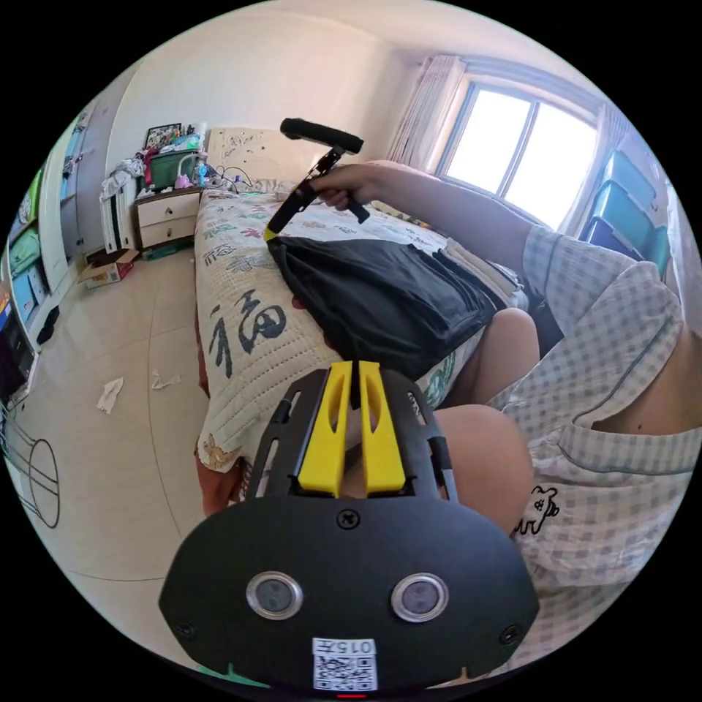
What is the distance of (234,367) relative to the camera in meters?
0.166

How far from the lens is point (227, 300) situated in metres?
0.212

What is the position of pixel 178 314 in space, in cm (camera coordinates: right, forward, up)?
(-83.2, 74.4, 20.4)

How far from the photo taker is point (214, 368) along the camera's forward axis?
0.584 ft

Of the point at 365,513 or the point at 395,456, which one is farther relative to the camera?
the point at 395,456

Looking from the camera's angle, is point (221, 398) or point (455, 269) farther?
point (455, 269)

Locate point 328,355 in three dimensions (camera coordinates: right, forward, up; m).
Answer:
(-0.022, 0.177, 0.001)

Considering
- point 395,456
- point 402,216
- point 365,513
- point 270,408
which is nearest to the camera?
point 365,513

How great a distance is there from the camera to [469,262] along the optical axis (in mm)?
573

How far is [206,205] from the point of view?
65.0 cm

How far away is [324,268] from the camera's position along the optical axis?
280mm

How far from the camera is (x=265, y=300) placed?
0.673 feet

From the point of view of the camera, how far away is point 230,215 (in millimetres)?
517

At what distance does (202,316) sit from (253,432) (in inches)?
7.25

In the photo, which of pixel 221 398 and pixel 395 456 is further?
pixel 221 398

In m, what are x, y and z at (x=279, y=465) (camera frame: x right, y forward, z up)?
(-0.026, 0.064, -0.038)

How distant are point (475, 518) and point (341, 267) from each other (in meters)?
0.304

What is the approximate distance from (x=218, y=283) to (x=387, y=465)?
0.301 metres

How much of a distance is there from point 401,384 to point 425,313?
191mm

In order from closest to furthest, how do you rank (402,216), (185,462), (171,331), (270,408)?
1. (270,408)
2. (185,462)
3. (171,331)
4. (402,216)

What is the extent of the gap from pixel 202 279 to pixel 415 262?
0.443m

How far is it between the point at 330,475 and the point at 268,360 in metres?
0.126

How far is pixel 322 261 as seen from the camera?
0.288 m
